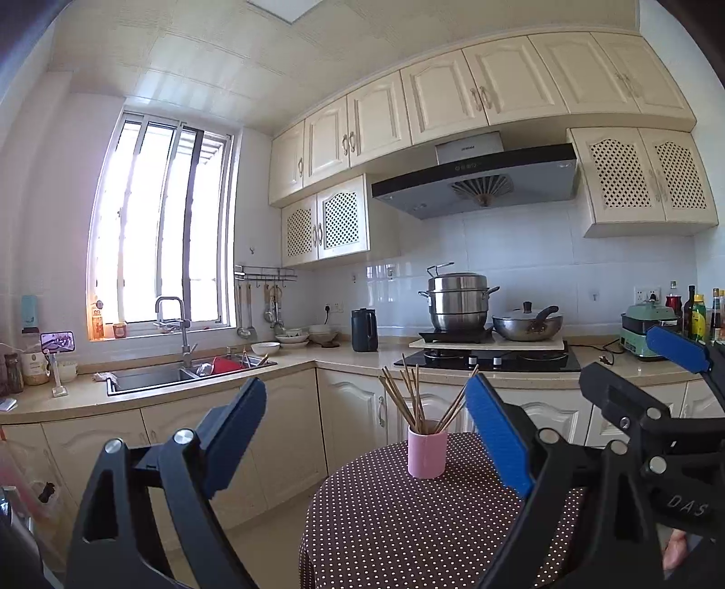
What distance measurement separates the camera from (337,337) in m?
1.972

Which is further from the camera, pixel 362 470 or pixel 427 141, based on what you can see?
pixel 427 141

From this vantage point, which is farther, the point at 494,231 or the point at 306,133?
the point at 306,133

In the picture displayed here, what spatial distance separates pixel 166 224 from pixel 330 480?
1.628 m

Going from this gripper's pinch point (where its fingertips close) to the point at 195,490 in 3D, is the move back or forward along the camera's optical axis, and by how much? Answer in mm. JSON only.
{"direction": "back", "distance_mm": 77}

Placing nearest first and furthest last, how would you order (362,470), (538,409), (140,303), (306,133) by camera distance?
(362,470), (538,409), (140,303), (306,133)

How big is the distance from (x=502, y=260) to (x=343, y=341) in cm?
115.4

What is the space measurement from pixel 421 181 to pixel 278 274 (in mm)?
1206

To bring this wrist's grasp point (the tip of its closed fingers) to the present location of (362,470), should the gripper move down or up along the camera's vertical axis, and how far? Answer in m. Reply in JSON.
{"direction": "down", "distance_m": 0.340}

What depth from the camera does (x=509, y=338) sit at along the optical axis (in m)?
1.005

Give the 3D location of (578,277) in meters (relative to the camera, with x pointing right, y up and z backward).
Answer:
(1.060, 0.130, -1.076)

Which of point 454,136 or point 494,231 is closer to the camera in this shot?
point 454,136

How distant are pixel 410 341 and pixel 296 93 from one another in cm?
172.8

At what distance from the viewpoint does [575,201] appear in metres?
1.024

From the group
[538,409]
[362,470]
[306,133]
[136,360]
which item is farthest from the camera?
[306,133]

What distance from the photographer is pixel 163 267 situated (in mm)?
1316

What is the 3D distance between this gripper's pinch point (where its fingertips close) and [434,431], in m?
0.479

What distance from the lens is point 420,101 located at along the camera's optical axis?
108.5 centimetres

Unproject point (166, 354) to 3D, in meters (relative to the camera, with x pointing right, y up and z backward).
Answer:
(-1.063, -0.275, -1.199)

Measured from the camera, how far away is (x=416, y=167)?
1348 millimetres

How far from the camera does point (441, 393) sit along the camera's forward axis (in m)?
1.004

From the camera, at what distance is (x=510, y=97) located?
83.3cm

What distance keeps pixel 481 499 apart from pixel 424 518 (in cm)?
11.3

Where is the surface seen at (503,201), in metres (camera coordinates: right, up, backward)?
(0.697, 0.511, -1.214)

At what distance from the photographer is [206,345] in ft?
4.695

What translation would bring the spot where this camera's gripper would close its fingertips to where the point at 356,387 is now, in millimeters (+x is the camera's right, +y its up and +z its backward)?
(-38, -348, -1095)

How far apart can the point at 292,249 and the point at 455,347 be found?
1.265m
